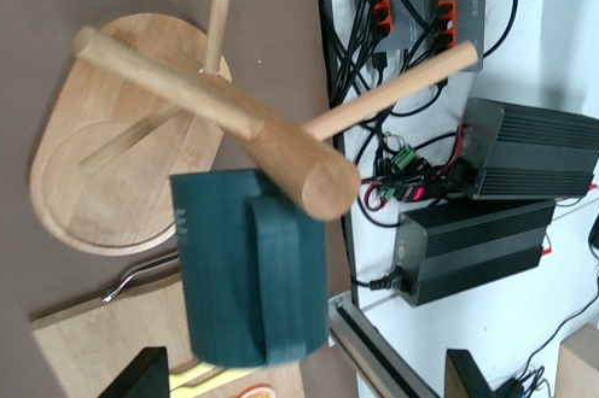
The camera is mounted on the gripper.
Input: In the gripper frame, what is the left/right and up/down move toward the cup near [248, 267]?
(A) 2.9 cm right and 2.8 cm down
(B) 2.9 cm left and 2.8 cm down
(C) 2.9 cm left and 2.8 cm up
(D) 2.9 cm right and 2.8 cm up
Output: C
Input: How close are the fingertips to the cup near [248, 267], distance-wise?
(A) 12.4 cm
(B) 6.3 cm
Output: B
